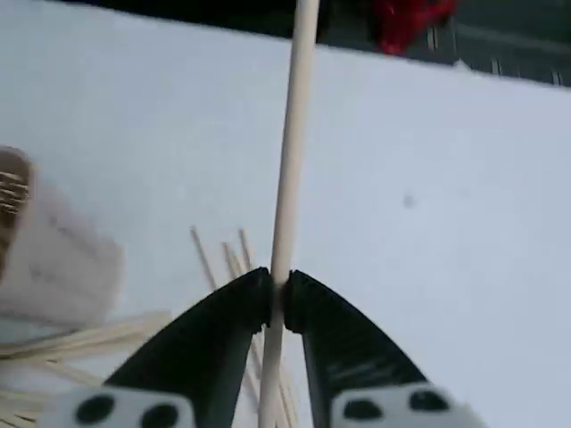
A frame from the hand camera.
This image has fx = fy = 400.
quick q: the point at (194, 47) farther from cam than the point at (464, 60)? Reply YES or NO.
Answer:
NO
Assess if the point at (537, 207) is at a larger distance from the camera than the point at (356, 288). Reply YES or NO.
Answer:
YES
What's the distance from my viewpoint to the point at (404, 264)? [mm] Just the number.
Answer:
373
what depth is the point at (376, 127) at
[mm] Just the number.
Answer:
412
